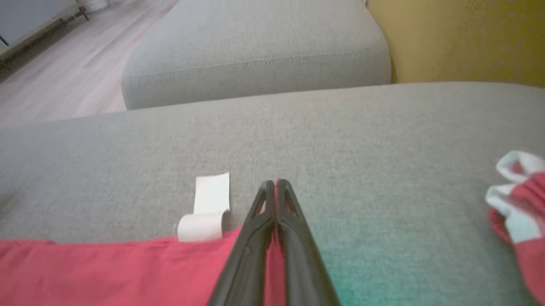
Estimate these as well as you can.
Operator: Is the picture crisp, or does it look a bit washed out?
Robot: It looks washed out and somewhat soft, with pale, hazy colours.
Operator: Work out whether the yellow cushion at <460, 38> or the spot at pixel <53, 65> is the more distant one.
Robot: The spot at pixel <53, 65>.
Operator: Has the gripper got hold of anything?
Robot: Yes, it seems to be pinching some red fabric between its fingers.
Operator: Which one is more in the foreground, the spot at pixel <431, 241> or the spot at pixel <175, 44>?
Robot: The spot at pixel <431, 241>.
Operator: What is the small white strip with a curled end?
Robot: It looks like a fabric label or tag.
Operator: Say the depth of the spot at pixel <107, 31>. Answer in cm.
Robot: ~173.3cm.
